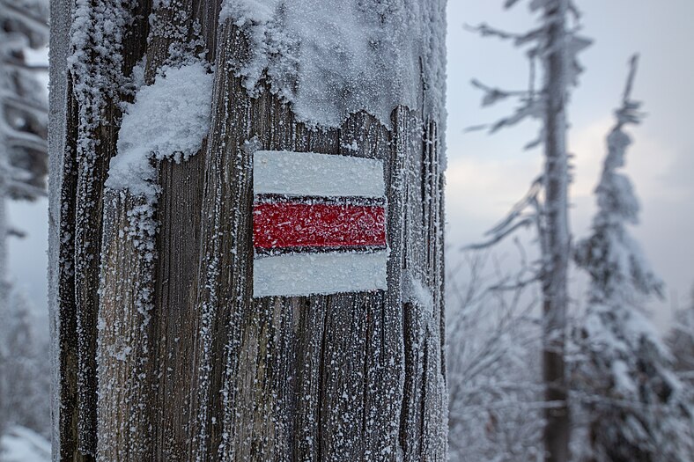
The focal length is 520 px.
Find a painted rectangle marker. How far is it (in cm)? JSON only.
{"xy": [318, 224], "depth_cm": 38.0}
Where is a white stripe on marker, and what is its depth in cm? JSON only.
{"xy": [316, 175], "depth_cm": 38.1}
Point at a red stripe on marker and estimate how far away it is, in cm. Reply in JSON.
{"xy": [318, 225], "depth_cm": 38.0}
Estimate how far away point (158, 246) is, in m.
0.409
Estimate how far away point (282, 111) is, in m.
0.381
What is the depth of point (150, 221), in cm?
40.6
